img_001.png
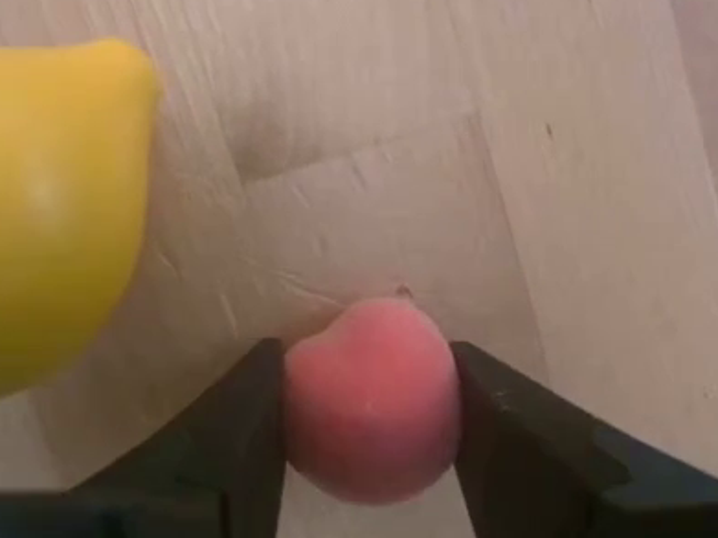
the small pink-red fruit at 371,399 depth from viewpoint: 0.092 m.
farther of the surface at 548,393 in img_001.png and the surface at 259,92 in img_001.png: The surface at 259,92 in img_001.png.
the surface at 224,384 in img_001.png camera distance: 0.079 m.
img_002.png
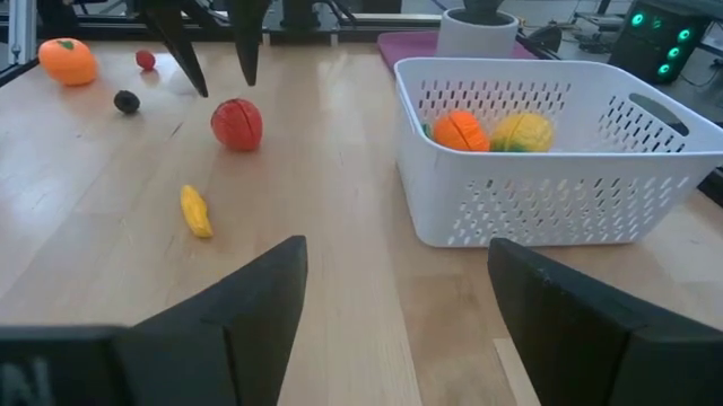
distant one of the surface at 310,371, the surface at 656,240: The surface at 656,240.
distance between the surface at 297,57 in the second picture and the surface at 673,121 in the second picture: 0.467 m.
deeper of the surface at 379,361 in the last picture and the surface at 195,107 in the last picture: The surface at 195,107 in the last picture.
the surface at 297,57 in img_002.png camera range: 0.558 m.
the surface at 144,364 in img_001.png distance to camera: 0.107 m.
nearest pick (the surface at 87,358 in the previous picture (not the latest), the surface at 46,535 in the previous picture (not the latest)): The surface at 46,535 in the previous picture (not the latest).
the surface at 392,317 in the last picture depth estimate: 0.220 m.
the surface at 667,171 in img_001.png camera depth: 0.131 m.
